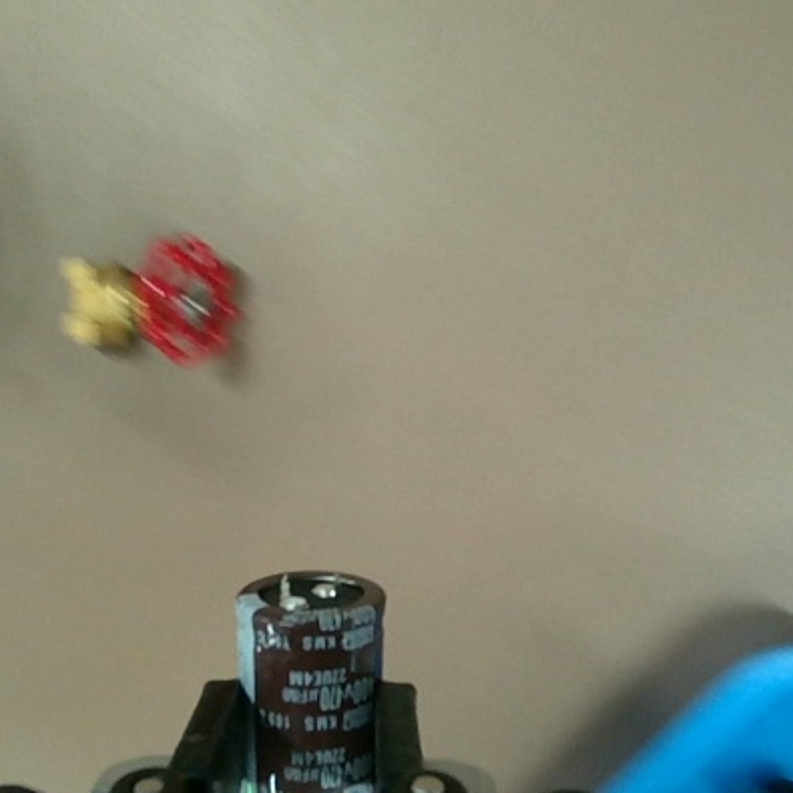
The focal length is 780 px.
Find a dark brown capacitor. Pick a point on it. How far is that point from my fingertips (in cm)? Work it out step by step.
Where the fingertips would meet: pixel (306, 754), depth ≈ 16.4 cm
Dark brown capacitor: pixel (310, 705), depth ≈ 14.3 cm
Forward = object depth - fingertip depth = 14.3 - 16.4 = -2.1 cm
Right of the fingertips ≈ 0.2 cm
Down from the fingertips ≈ -1.7 cm
Distance = √(forward² + right² + down²) = √((-2.1)² + 0.2² + (-1.7)²) = 2.7 cm
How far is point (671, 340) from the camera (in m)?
0.31
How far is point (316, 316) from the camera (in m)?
0.34
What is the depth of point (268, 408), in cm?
35.1
